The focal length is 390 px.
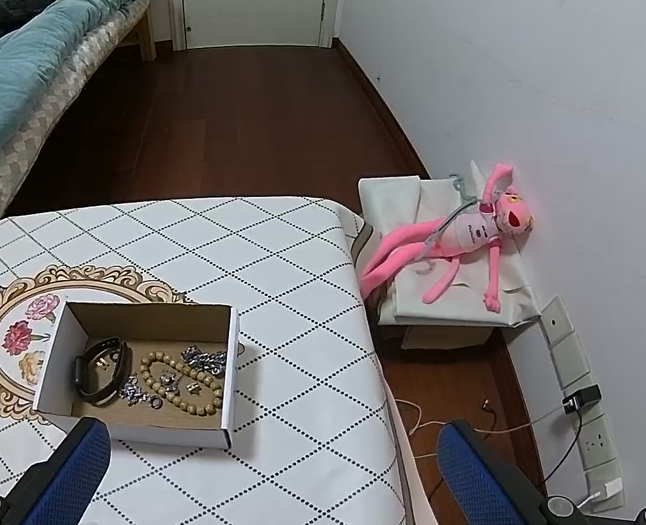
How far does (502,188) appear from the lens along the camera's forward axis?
837 millimetres

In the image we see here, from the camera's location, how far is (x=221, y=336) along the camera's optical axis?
39.3 cm

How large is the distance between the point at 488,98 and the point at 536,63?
0.675ft

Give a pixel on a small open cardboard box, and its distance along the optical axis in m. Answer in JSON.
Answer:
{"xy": [141, 428], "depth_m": 0.276}

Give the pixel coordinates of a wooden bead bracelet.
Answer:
(180, 378)

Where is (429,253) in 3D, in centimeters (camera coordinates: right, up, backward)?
(24.1, 2.3, -87.0)

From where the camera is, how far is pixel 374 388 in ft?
1.311

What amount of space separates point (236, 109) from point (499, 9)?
1.128 metres

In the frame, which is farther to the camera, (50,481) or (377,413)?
(377,413)

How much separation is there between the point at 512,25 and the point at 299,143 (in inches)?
35.15

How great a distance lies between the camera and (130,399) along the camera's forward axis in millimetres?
342

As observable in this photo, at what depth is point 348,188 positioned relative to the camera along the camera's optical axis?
1300 millimetres

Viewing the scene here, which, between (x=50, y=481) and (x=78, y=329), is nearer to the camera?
(x=50, y=481)

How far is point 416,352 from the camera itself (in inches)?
36.47

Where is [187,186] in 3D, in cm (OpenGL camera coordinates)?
(-42.8, 25.3, -120.4)

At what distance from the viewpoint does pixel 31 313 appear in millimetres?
387

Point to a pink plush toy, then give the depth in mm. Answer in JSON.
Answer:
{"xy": [460, 238], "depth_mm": 849}

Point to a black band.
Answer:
(100, 370)

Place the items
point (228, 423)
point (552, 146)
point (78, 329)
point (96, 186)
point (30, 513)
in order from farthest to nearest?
point (96, 186)
point (552, 146)
point (78, 329)
point (228, 423)
point (30, 513)

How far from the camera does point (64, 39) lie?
32.30 inches

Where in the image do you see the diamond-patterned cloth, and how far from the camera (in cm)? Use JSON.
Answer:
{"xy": [275, 449], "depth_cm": 34.3}

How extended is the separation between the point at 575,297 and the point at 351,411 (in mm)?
558
